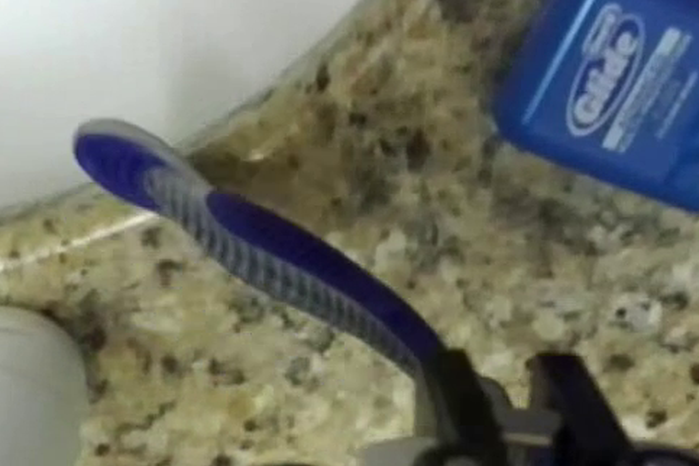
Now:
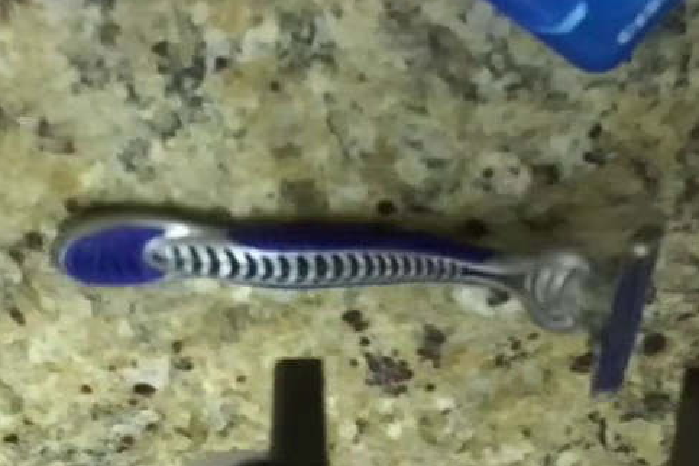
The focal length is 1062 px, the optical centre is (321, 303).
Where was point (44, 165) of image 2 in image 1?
[220, 398]
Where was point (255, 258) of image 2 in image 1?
hidden
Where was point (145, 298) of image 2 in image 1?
out of view
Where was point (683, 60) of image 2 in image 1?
out of view
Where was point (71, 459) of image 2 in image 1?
out of view
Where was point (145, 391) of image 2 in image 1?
out of view
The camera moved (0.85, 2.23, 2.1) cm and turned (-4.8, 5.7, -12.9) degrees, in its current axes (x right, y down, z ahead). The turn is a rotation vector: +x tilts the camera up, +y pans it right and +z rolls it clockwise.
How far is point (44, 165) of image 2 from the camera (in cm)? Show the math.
In image 1: (220, 398)
Lens distortion: small
Corrected for the turn = (220, 398) rotated by (4.8, -5.7, 12.9) degrees = (104, 273)
Disparity in y = 273 - 165 = 108 px
Pixels from centre = 273 - 303 = -30 px
Depth = (focal length × move down - pixels from centre × move ahead) / disparity = (1062 × 2.23 - (-30) × 2.1) / 108 = (2368.26 - (-63)) / 108 = 2431.26 / 108 = 22.5 cm
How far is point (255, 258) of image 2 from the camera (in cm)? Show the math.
In image 1: hidden, so can't triangulate
Depth ≈ 22.6 cm
